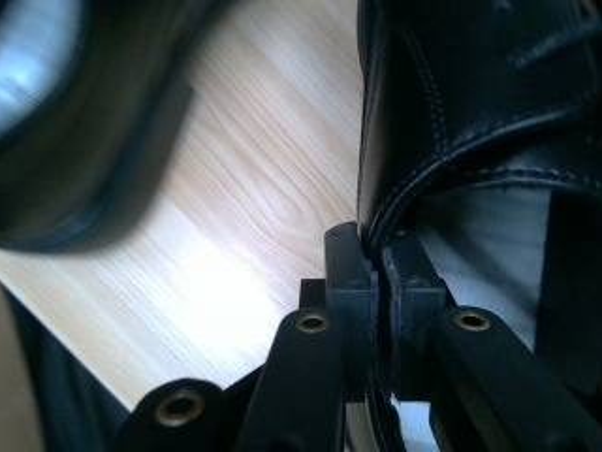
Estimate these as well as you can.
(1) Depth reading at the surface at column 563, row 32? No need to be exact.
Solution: 0.07m
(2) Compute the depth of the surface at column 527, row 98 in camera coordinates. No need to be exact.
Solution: 0.07m
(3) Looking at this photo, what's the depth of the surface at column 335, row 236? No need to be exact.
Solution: 0.11m
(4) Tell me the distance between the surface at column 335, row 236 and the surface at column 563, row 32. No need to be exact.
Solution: 0.07m
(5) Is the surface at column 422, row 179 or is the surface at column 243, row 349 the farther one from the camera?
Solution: The surface at column 243, row 349
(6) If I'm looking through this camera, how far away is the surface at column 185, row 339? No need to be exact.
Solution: 0.19m
